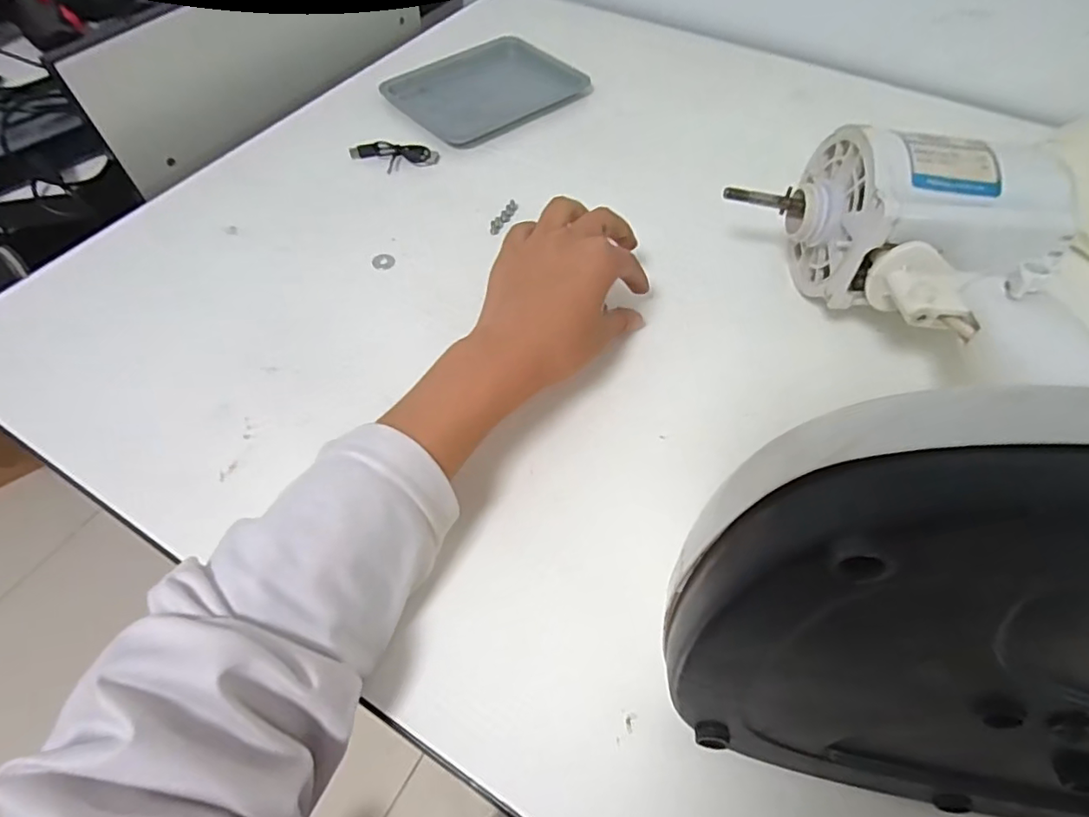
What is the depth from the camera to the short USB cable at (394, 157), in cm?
47.5
